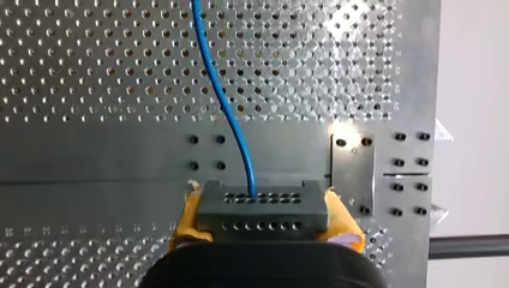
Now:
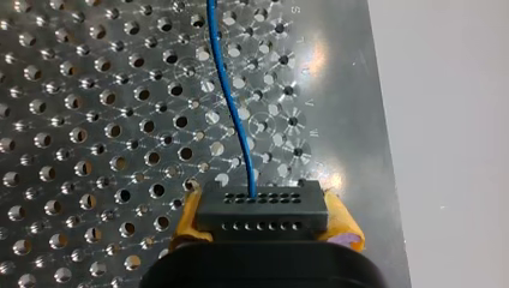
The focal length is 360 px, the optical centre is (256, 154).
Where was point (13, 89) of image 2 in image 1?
out of view
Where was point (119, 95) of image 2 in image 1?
out of view
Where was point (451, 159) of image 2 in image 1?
[473, 29]
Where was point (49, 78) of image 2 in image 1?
out of view
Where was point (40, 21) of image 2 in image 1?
out of view
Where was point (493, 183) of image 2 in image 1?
[495, 48]
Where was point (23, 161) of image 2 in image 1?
out of view
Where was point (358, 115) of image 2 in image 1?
out of view
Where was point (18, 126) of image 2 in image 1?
out of view
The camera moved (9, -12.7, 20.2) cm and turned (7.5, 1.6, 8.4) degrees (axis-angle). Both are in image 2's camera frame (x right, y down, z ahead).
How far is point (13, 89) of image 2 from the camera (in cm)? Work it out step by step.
Match in image 1: out of view, so can't triangulate
Depth ≈ 21.1 cm
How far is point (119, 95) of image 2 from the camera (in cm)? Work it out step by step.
Match in image 1: out of view, so can't triangulate
Depth ≈ 21.9 cm
